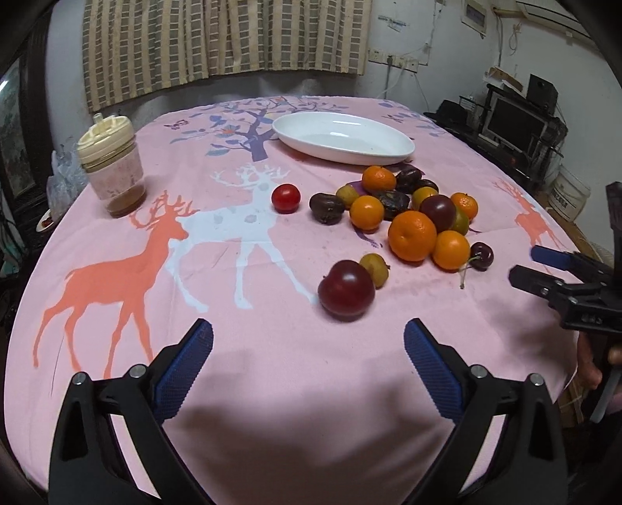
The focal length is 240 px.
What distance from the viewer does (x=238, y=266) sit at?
19.8cm

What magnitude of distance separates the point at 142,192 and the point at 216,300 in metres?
0.218

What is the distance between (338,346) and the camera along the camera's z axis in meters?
0.153

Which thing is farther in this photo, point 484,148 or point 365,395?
point 484,148

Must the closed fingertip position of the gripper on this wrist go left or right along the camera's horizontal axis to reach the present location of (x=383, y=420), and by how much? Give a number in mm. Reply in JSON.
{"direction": "right", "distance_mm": 46}

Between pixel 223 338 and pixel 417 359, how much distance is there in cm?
12.4

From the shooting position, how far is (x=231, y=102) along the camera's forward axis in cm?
64.1

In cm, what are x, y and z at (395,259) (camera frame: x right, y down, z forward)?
(8.2, 0.3, 21.2)

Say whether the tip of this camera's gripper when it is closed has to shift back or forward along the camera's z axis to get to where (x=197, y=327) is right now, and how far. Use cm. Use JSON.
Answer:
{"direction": "back", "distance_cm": 3.5}

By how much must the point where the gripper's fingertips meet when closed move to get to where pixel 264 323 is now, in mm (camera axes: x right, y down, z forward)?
(-30, 13, 33)

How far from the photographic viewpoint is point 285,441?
0.349 ft

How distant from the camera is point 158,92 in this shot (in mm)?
812

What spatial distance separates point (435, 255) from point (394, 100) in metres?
1.388

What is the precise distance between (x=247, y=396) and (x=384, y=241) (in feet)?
0.601

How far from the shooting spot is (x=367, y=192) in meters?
0.292

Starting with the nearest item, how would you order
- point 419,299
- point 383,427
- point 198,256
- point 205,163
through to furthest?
1. point 383,427
2. point 419,299
3. point 198,256
4. point 205,163

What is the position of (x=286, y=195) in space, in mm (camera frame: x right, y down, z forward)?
(-22, -63, 244)

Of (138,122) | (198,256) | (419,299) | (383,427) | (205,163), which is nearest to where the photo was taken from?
(383,427)

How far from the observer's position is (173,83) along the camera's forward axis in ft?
2.434

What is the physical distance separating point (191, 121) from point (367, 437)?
68.4 centimetres

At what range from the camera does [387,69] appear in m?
1.005

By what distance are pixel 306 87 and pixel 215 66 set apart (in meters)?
0.491

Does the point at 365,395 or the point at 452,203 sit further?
the point at 452,203

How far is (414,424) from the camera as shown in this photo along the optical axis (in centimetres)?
11.0

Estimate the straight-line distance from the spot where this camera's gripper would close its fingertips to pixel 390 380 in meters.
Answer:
0.071

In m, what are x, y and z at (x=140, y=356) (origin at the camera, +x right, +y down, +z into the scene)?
(-0.124, 0.074, 0.133)

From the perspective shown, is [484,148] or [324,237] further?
[484,148]
